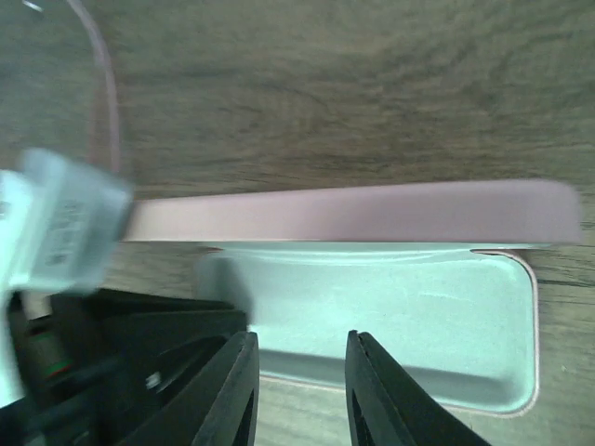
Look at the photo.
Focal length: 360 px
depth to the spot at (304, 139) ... 7.2 inches
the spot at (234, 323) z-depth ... 7.5 inches
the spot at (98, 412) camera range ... 4.4 inches
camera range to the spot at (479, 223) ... 3.6 inches
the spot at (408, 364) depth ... 6.8 inches
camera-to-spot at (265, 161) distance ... 7.6 inches
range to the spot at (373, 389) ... 2.7 inches
